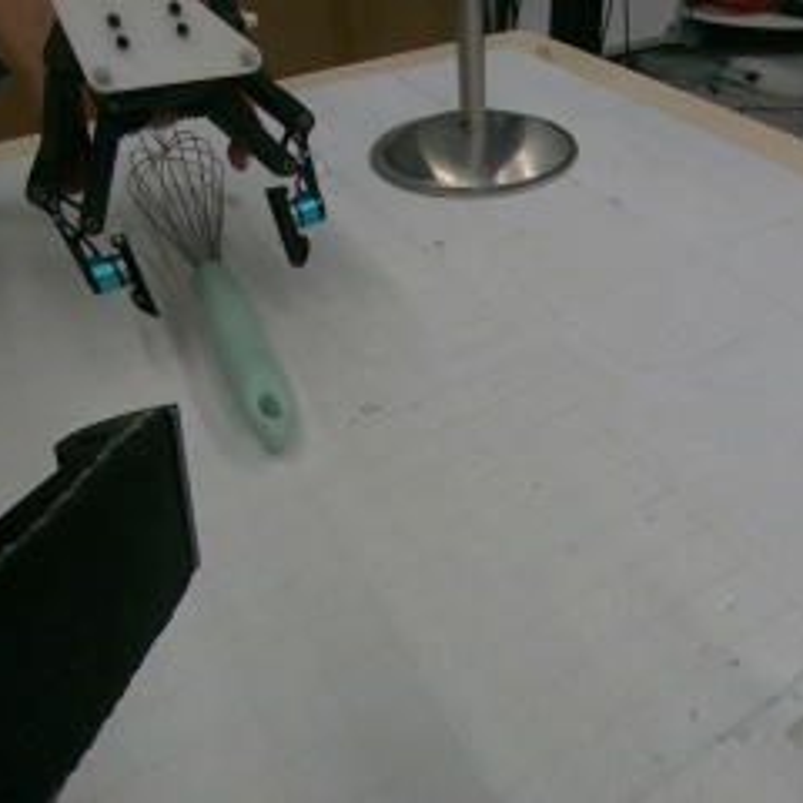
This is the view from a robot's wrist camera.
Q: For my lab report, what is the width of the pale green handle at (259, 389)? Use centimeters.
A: About 2.5 cm.
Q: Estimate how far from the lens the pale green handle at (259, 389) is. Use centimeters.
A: 30.3 cm from the camera.
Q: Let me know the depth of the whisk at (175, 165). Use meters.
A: Approximately 0.522 m.
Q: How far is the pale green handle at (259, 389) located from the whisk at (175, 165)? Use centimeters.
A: Approximately 29.9 cm.
